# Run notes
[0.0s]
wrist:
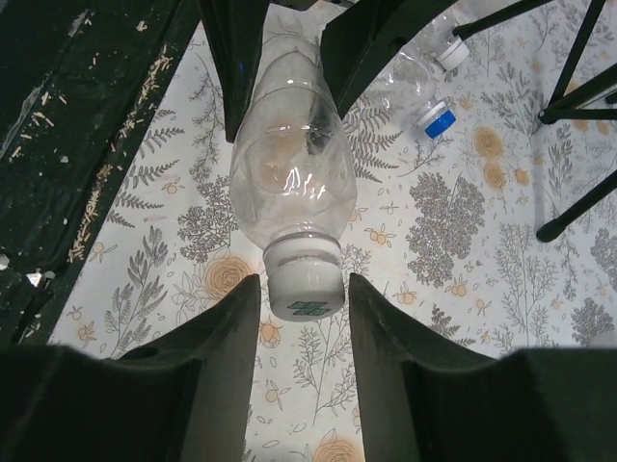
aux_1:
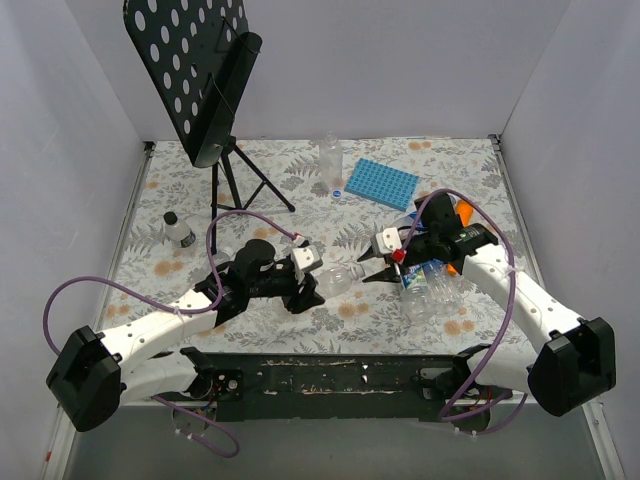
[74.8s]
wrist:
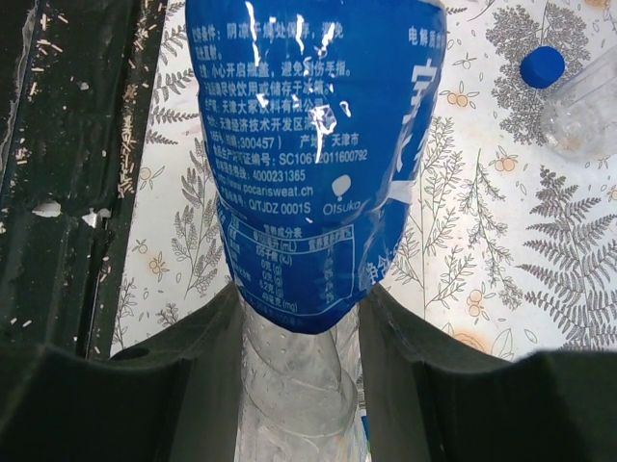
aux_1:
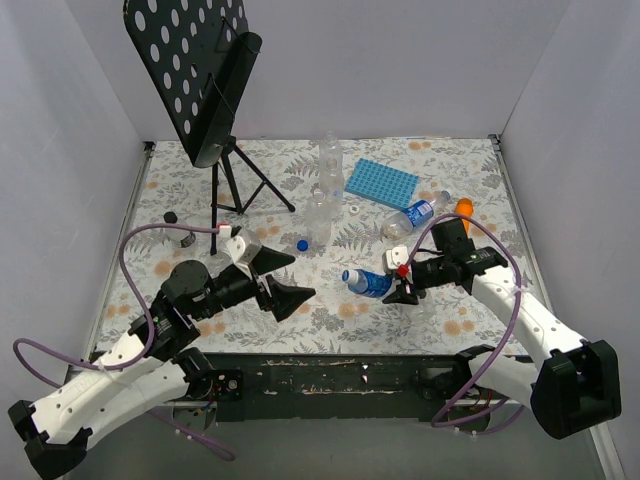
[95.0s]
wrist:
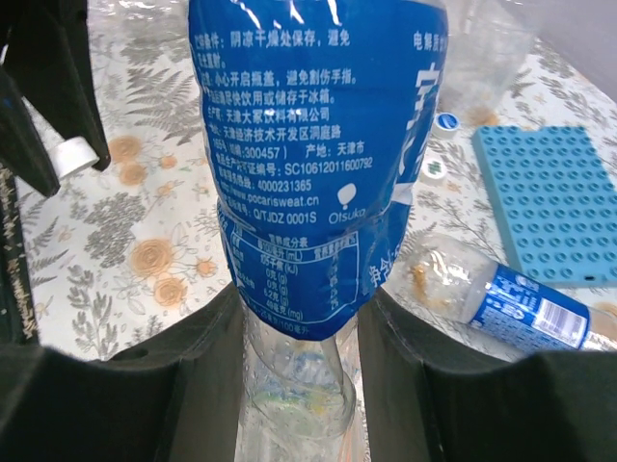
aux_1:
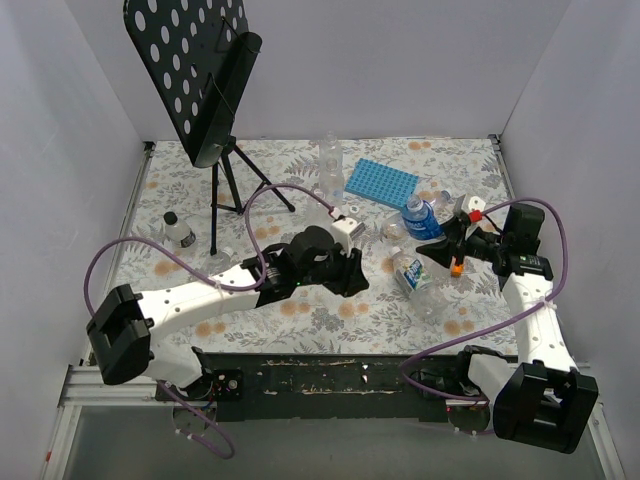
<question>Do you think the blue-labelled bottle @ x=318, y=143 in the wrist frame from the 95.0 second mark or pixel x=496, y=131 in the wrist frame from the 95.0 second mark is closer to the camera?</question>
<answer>the blue-labelled bottle @ x=318, y=143 in the wrist frame from the 95.0 second mark</answer>
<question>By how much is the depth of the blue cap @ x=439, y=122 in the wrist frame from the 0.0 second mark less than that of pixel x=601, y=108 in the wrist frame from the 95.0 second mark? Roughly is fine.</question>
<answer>11 cm</answer>
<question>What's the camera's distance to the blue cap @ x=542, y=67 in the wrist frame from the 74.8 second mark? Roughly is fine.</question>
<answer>29 cm</answer>
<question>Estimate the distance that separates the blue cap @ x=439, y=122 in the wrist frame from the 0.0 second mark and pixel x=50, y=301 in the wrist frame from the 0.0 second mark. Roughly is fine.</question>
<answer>36 cm</answer>
